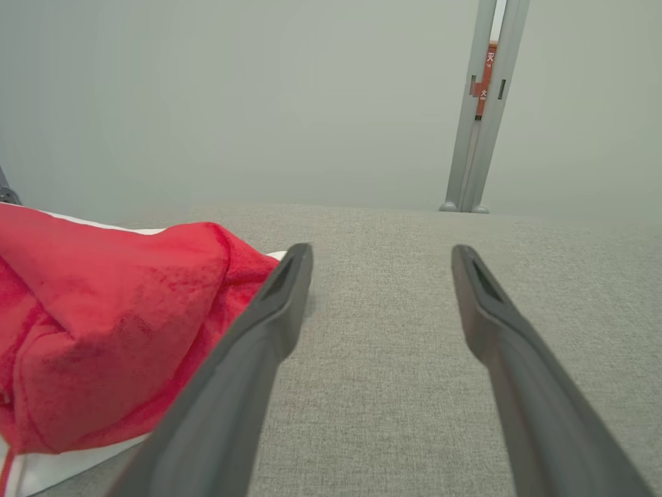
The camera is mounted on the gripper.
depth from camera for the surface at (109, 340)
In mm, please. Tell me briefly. The distance between the lens and the surface at (109, 340) is 152mm.
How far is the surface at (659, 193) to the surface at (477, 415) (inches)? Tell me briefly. A string stretched from the surface at (659, 193) to the surface at (477, 415) would measure 31.6in.
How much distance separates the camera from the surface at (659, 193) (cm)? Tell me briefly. From where the picture was taken, the surface at (659, 193) is about 66.0cm away.
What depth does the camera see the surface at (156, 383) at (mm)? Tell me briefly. The distance from the camera to the surface at (156, 383) is 188mm.
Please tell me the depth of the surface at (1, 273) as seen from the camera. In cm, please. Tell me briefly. The estimated depth of the surface at (1, 273) from the camera is 18.9cm.
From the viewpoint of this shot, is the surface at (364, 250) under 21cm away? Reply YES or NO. NO
